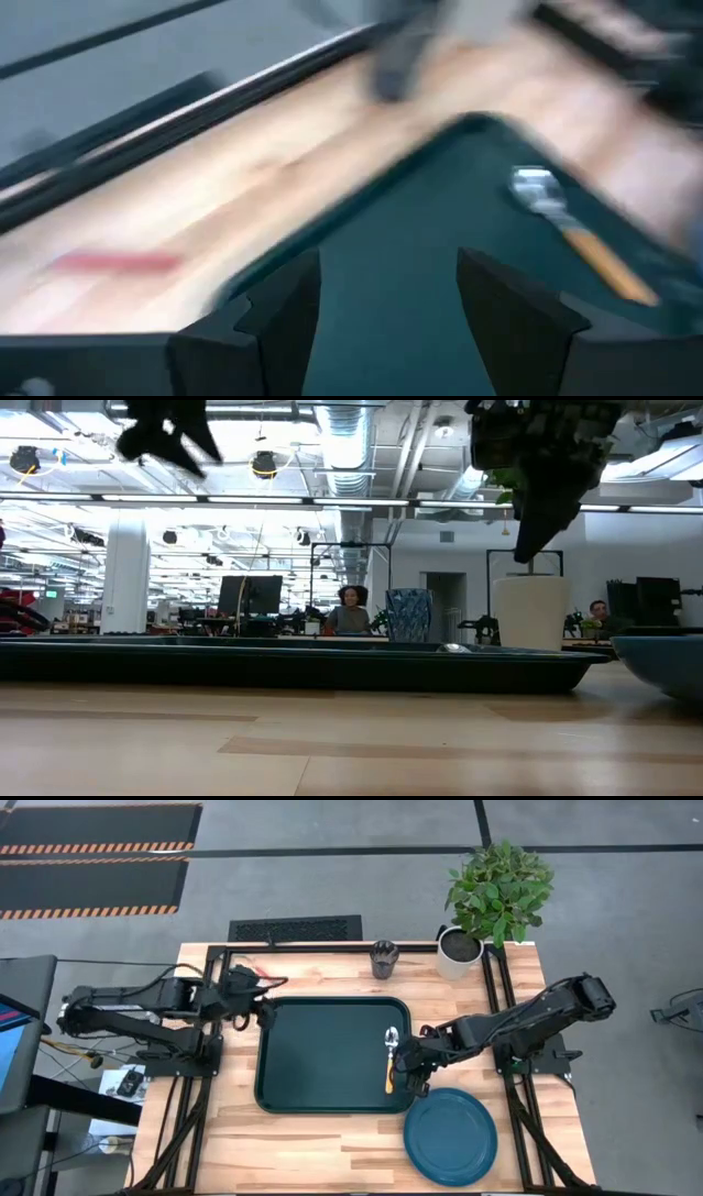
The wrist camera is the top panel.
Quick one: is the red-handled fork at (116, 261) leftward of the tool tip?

Yes

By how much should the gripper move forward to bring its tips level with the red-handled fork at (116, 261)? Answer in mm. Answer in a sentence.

Looking down the gripper's axis, the fingertips are behind the red-handled fork at (116, 261) by 198 mm.

